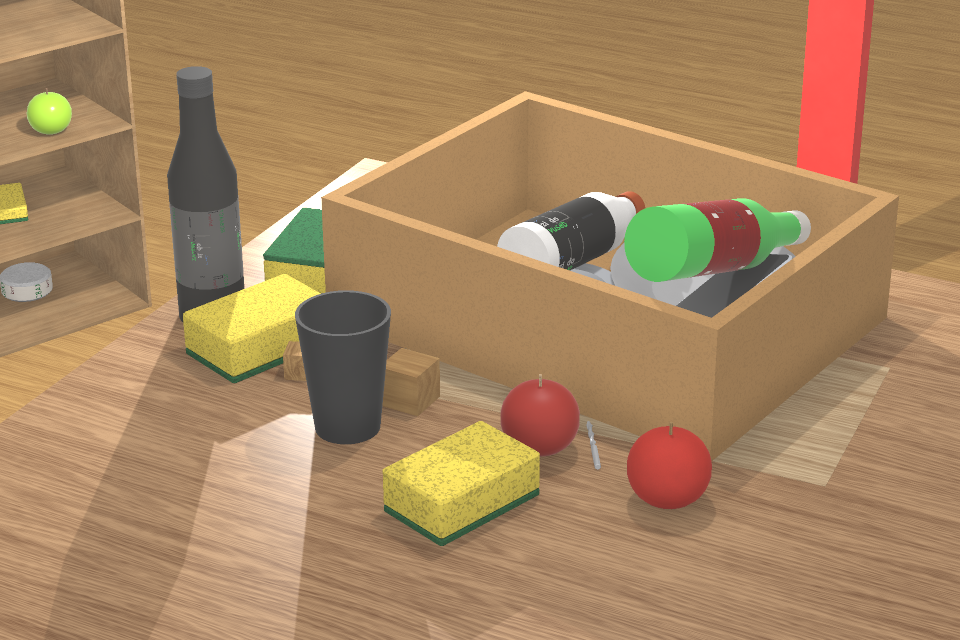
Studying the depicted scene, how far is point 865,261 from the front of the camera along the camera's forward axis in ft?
5.742

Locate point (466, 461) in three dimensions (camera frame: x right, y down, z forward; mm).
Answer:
(-10, 107, 1547)

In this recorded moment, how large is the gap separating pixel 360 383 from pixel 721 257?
1.014 ft

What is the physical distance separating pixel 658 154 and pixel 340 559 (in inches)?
22.70

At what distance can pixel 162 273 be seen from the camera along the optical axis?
3.519m

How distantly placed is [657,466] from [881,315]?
38.2cm

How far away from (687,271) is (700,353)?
0.261 ft

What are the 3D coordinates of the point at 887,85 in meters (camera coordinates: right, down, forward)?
(0.847, -0.488, 4.253)

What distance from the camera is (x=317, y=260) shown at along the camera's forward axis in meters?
1.856

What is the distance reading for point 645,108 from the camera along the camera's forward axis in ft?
13.621

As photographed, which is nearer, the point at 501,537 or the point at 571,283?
the point at 501,537

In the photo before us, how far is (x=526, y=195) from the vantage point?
201.1 centimetres

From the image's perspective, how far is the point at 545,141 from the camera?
6.469 feet

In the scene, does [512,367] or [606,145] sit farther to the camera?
[606,145]

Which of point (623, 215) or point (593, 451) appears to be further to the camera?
point (623, 215)

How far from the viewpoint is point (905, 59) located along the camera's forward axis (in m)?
4.382

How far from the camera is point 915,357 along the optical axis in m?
1.762
